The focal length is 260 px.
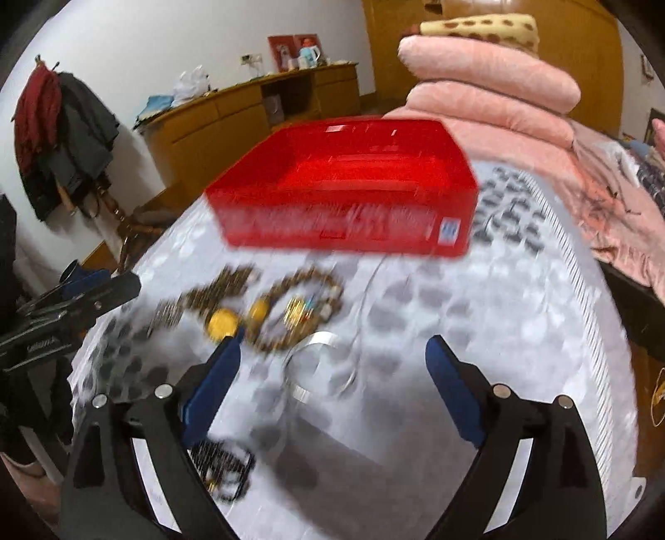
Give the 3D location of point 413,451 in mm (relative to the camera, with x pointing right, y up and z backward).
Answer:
(44, -98, -110)

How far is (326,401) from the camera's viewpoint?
14.0 cm

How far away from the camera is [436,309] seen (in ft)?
0.564

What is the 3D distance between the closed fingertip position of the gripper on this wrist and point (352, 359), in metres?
0.035

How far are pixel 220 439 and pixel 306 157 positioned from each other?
0.394 metres

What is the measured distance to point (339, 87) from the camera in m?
1.999

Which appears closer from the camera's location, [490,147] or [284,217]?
[284,217]

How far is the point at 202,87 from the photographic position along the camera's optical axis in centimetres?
114.4

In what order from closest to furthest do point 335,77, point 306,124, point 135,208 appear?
point 306,124, point 135,208, point 335,77

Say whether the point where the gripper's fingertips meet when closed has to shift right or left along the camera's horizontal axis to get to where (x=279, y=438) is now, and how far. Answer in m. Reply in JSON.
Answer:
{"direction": "left", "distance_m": 0.033}

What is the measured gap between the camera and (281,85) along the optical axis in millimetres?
1654

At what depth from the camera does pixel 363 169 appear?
0.342 meters

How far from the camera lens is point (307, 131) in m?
0.353

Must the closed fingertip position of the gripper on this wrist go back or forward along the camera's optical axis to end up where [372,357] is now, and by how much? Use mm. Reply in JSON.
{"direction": "forward", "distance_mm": 27}

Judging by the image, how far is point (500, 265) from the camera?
0.187 meters

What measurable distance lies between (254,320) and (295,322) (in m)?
0.031

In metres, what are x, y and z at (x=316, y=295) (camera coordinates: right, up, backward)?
(-0.014, -0.017, -0.198)

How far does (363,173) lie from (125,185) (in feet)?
5.899

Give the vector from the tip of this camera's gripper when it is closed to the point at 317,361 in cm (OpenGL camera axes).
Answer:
(-1.1, -2.1, -3.0)

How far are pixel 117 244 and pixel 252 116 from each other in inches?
48.39

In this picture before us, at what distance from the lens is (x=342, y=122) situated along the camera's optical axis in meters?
0.334

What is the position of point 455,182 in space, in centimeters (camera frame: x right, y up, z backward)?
(13.5, 10.0, -24.8)

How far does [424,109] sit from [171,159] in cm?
137.7

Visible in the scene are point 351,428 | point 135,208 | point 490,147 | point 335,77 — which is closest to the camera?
point 351,428

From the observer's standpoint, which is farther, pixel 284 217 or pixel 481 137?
pixel 481 137

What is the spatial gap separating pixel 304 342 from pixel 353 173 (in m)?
0.255

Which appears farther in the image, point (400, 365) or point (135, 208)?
point (135, 208)
